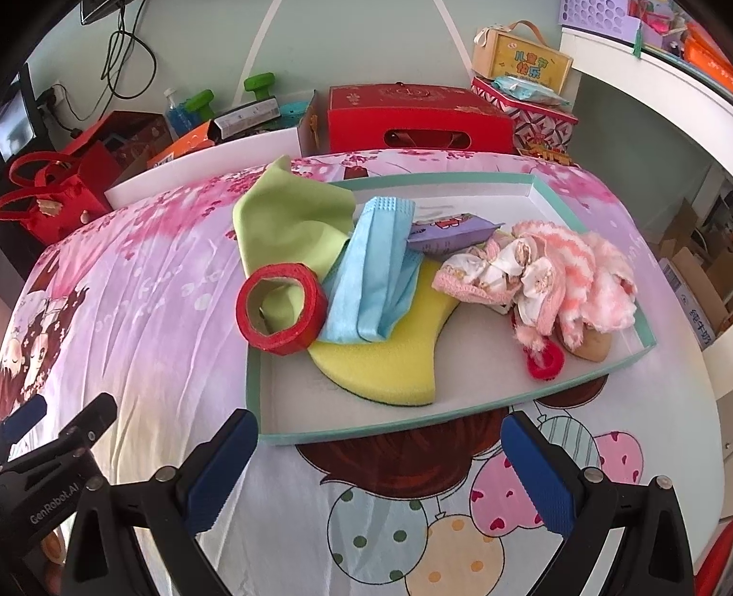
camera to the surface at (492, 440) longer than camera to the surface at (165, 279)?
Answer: No.
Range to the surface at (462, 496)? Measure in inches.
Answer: The surface at (462, 496) is at a depth of 5.1 inches.
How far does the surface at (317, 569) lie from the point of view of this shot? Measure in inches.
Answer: The distance between the lens and the surface at (317, 569) is 4.3 inches.
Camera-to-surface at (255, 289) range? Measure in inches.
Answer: The distance between the lens and the surface at (255, 289) is 6.8 inches.
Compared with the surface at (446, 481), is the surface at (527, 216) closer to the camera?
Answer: No.
